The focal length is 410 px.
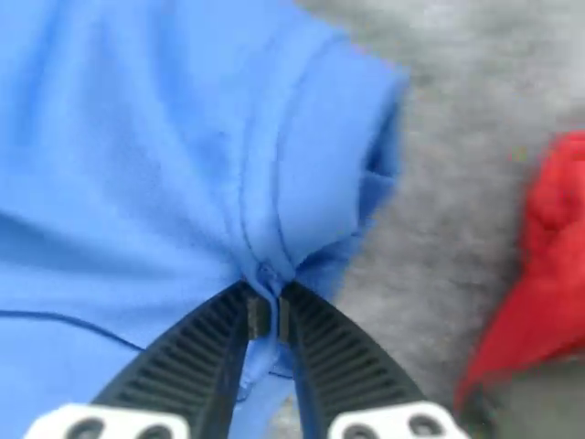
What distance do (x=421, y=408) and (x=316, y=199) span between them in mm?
64

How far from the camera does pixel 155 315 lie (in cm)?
13.6

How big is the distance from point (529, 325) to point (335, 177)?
7.5cm

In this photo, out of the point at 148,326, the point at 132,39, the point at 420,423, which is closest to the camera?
the point at 420,423

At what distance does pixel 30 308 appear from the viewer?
0.438ft

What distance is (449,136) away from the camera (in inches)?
5.22

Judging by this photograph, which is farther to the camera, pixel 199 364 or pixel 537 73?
pixel 537 73

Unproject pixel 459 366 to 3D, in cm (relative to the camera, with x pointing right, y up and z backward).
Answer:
(6.0, -5.5, -15.6)

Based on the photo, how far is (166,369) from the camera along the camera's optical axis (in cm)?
8.9

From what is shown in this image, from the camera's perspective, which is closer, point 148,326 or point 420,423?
point 420,423

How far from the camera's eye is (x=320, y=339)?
102mm

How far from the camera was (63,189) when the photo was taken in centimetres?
12.3

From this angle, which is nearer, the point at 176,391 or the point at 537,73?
the point at 176,391

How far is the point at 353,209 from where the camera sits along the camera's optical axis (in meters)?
0.126

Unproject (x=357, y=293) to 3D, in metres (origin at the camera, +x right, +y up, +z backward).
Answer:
(0.020, -0.026, -0.145)

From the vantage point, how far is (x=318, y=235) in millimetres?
127

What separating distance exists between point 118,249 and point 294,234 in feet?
0.179

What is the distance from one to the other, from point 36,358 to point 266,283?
0.083m

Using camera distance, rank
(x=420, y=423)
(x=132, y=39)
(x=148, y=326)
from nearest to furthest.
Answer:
1. (x=420, y=423)
2. (x=132, y=39)
3. (x=148, y=326)

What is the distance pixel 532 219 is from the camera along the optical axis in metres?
0.134

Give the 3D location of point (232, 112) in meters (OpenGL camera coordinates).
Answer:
(-0.020, 0.031, -0.119)

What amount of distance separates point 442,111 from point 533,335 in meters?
0.074
